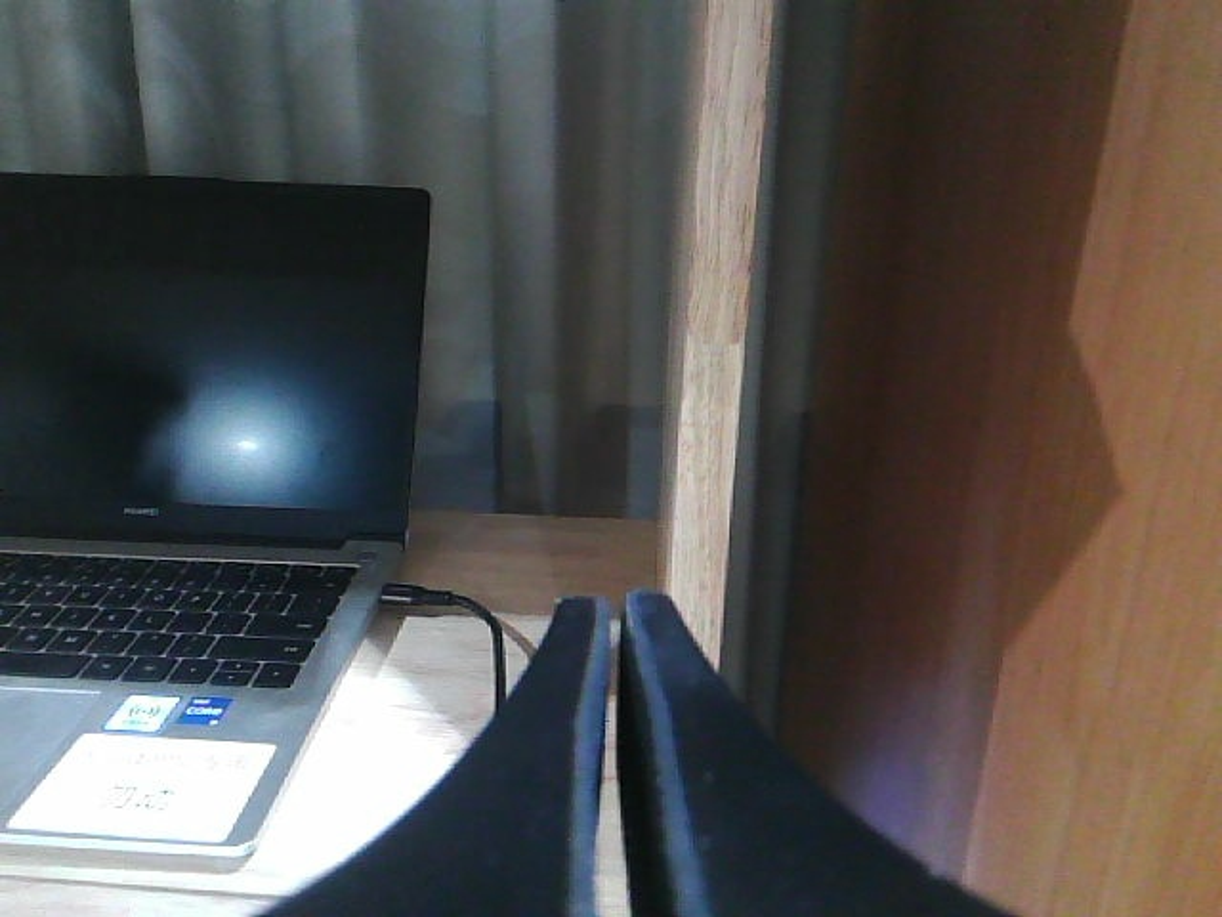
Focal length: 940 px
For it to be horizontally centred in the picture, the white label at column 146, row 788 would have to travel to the right.
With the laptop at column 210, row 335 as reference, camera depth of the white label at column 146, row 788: closer.
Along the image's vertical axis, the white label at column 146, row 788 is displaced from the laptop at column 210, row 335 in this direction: down.
